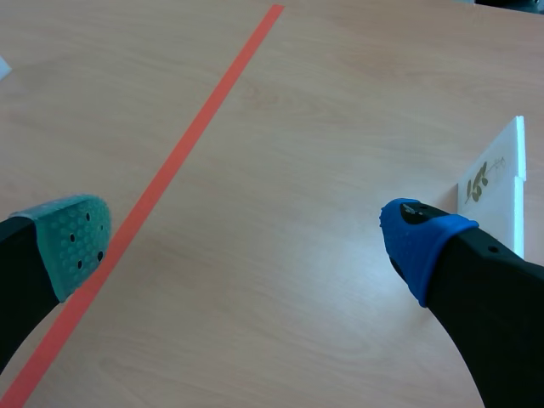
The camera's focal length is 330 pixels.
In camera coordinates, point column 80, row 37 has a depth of fifty centimetres.
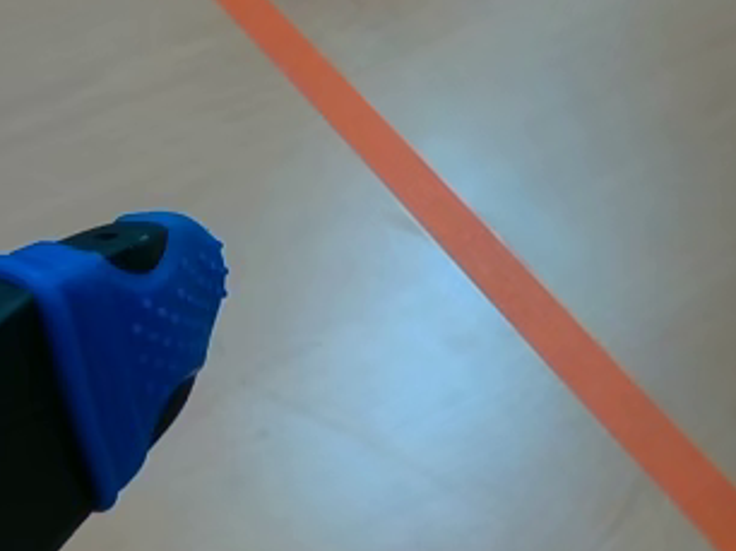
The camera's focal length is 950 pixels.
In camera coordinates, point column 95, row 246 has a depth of ten centimetres.
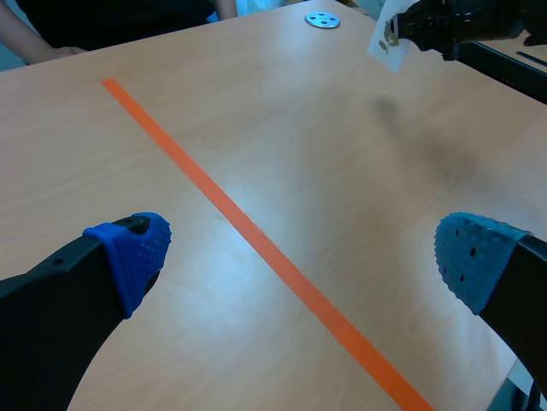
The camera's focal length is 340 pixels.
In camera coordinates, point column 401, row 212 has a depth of thirty-nine centimetres.
